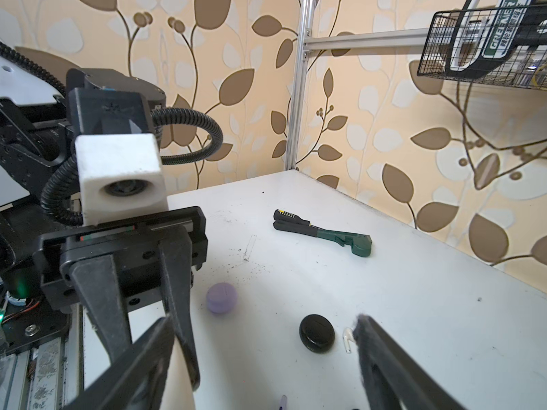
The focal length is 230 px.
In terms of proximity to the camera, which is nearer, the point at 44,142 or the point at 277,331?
the point at 44,142

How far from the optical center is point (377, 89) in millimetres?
654

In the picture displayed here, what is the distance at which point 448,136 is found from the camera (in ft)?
1.816

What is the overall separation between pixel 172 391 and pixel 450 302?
0.481 metres

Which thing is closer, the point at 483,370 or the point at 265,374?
the point at 265,374

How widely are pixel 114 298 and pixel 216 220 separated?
450 millimetres

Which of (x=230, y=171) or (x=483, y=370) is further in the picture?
(x=230, y=171)

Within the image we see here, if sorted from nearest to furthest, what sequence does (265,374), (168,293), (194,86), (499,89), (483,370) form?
(168,293), (265,374), (483,370), (499,89), (194,86)

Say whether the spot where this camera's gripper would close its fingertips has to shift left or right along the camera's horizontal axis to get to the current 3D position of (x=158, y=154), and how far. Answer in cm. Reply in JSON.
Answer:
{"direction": "left", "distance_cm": 4.7}

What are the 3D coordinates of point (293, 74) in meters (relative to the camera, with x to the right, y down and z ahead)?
(0.074, -0.452, 0.845)

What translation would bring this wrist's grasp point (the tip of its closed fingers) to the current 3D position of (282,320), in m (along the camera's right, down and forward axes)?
(0.018, 0.116, 0.261)

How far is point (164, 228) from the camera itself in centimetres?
16.2

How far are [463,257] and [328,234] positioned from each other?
30.3 cm

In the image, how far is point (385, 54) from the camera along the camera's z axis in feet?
2.036

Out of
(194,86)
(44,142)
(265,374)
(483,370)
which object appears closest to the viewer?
(44,142)

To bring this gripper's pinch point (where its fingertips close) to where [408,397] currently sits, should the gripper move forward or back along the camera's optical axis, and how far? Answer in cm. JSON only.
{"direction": "back", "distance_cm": 3.0}

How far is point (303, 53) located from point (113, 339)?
91.3 cm

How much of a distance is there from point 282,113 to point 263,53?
20.6cm

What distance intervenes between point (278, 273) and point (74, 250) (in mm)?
345

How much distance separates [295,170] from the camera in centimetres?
93.5

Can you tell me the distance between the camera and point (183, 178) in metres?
0.740

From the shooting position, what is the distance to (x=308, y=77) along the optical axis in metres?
0.838

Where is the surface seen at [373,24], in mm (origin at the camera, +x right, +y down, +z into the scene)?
(271, -466, 630)

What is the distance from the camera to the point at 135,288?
17.0 centimetres

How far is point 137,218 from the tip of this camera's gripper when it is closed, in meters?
0.118

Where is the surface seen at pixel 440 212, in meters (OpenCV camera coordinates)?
(0.420, 0.016, 0.601)

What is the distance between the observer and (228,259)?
0.457 meters
